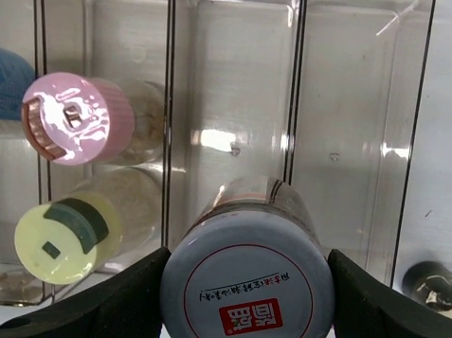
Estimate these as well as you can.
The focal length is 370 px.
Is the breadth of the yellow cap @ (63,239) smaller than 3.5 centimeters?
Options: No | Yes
No
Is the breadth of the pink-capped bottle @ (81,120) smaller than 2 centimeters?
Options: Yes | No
No
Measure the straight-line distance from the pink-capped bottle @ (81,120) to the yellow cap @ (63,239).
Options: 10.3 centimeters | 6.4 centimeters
6.4 centimeters
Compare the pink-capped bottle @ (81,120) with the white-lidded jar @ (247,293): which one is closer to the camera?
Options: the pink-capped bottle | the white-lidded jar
the white-lidded jar
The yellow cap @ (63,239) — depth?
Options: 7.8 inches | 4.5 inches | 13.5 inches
7.8 inches
